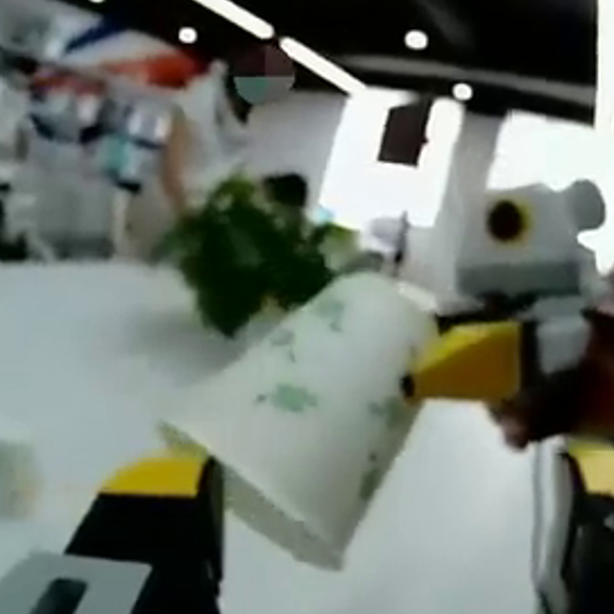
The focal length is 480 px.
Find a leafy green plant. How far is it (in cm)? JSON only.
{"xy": [250, 252], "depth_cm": 72.0}
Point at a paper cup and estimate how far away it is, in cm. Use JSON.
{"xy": [307, 422], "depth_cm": 11.9}
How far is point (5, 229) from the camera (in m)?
2.04
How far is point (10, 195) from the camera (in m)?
2.03
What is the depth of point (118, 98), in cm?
388.5
